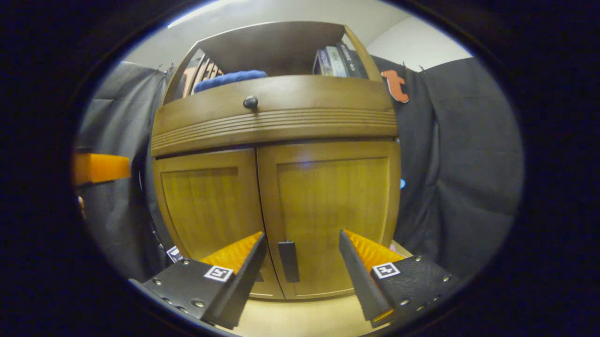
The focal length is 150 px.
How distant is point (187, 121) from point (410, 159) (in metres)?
0.944

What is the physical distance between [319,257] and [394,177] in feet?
0.786

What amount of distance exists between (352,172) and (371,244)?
156 mm

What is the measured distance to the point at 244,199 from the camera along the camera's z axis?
0.246 m

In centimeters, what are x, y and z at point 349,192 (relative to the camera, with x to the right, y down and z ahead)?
(8.6, 3.9, 25.1)

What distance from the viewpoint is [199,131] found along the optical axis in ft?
0.709

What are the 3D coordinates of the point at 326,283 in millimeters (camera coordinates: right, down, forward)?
(69, 330, 284)

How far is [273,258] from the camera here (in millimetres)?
260

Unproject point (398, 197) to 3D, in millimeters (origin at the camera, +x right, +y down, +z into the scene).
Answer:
(202, 60, 259)

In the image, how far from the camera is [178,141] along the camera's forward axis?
0.214m

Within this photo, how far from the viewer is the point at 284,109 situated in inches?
8.86

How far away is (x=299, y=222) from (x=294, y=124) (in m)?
0.189

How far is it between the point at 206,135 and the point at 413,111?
1014 millimetres

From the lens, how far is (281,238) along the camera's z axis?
25.4cm

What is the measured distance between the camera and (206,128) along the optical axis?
218 mm

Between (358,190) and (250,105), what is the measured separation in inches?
9.68

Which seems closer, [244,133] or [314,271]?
[244,133]

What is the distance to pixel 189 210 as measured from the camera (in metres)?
0.239

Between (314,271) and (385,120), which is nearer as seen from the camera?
(385,120)

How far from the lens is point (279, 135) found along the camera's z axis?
22.6 centimetres

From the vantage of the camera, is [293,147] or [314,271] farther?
[314,271]
